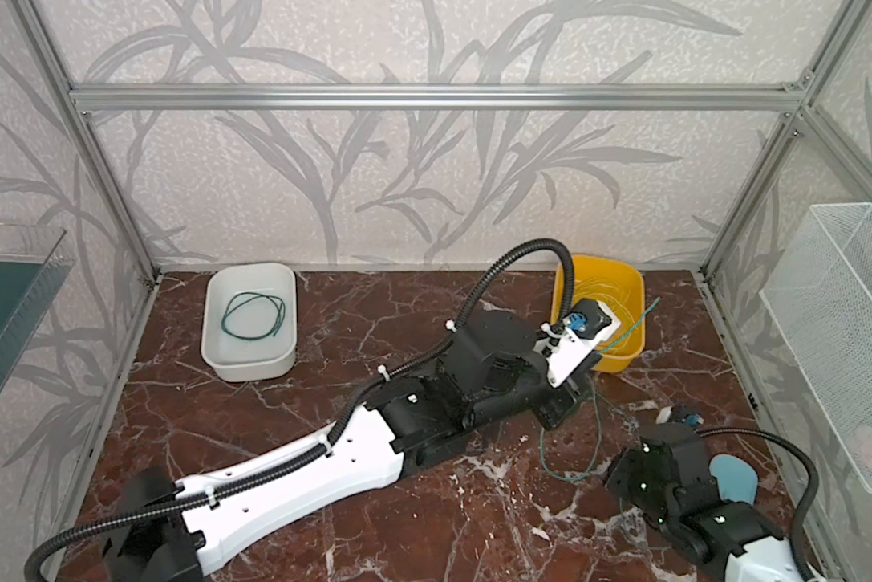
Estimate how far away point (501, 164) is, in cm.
109.7
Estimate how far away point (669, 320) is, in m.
1.158
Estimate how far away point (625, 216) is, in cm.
119.6
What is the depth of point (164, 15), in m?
0.886
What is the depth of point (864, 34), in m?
0.870
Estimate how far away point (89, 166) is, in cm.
103.9
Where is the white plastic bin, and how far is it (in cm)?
(249, 316), 115.1 cm
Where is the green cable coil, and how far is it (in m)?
(240, 299), 1.174 m
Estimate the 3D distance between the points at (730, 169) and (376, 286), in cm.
70.9
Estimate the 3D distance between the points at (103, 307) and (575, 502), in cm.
91.2
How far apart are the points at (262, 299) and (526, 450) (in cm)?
58.1
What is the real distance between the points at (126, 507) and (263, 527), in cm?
10.5
